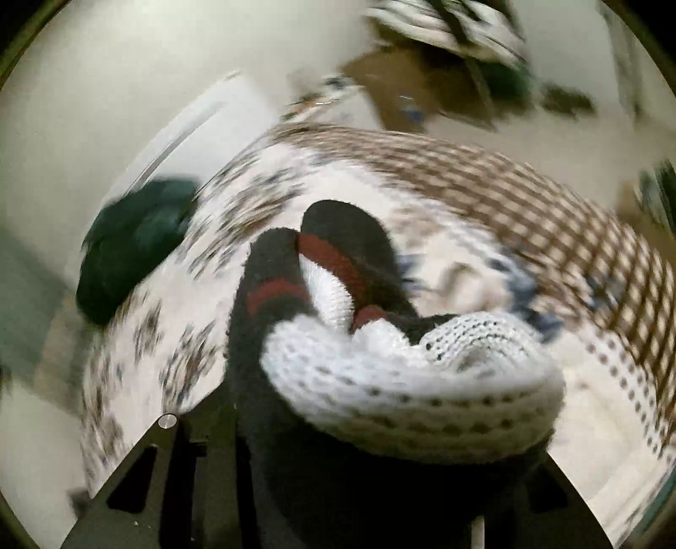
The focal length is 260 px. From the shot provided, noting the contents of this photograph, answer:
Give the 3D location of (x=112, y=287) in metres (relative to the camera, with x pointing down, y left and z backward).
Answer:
(0.005, 1.189, -1.005)

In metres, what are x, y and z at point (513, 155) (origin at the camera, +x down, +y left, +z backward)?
(-0.558, -0.756, -0.802)

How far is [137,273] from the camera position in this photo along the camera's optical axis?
1.064 metres

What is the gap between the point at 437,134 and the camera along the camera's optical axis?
111.4cm

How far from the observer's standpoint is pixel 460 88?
1.196 m

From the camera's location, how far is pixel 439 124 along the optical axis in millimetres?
1166

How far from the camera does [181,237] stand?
3.688ft

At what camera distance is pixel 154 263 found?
109.3 centimetres

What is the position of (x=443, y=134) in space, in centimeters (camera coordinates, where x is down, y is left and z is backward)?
(-78.5, -55.7, -109.1)

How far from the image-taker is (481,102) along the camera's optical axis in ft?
3.583

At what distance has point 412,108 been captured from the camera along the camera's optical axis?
46.74 inches

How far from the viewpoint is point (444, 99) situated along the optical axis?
1.231m
